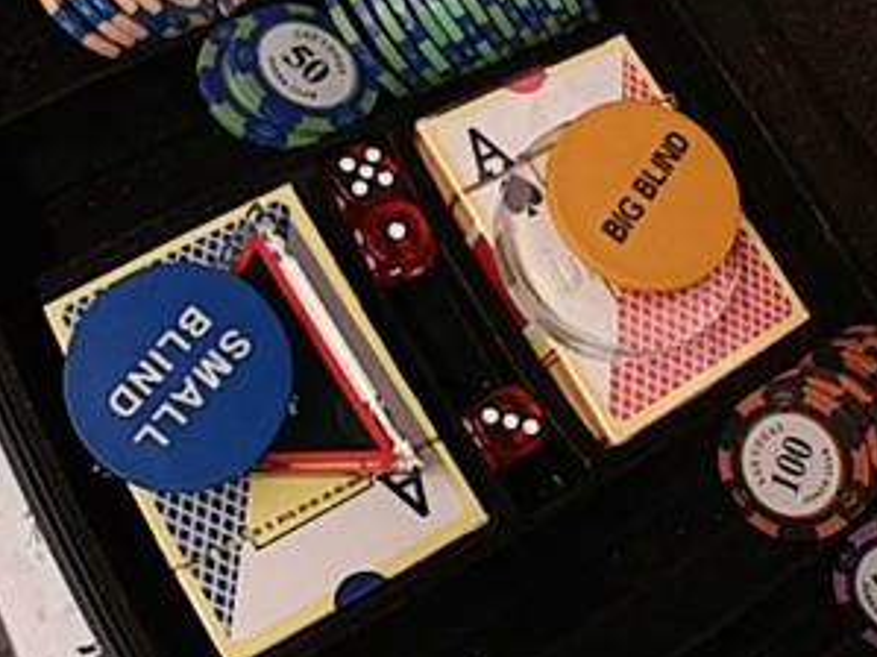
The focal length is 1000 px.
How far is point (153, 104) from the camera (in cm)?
23.6
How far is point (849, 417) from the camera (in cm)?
21.8
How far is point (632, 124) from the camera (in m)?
0.236
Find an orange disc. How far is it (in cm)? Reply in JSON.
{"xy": [643, 183], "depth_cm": 23.0}
